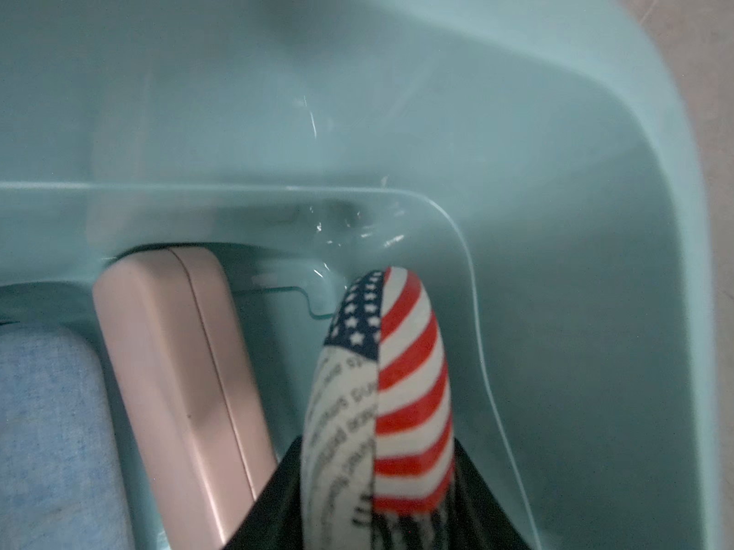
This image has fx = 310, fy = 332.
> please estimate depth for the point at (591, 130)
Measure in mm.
45
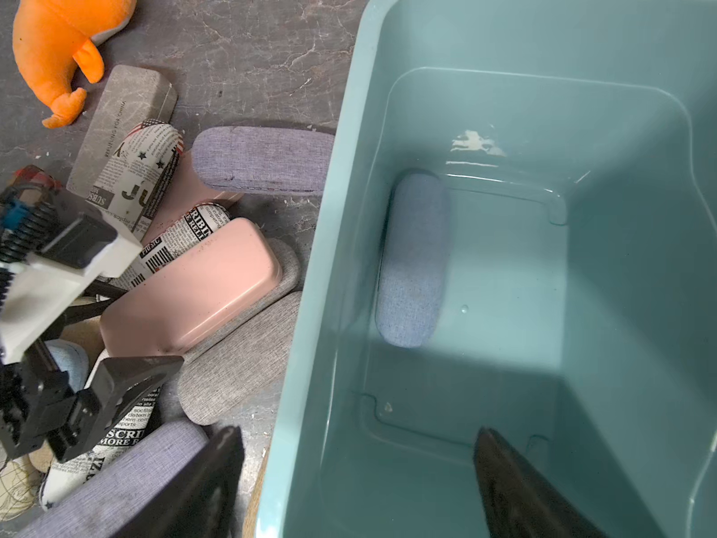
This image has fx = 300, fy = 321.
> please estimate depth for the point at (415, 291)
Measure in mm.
275
